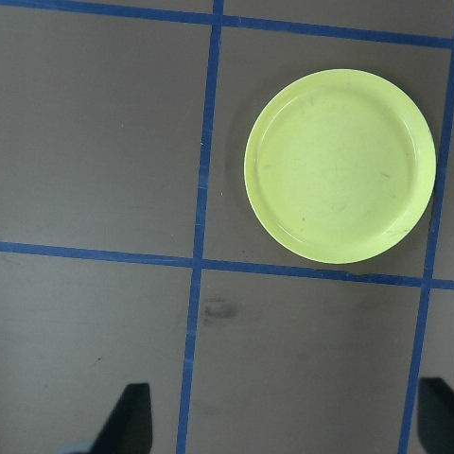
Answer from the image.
### How far does the yellow plate at (339, 163) lie from the point of view of this shot? Reply in plain English.
Roughly 0.434 m from the viewpoint.

### Measure the width of the yellow plate at (339, 163) from the image. Reply in plain English.
Probably around 0.185 m.

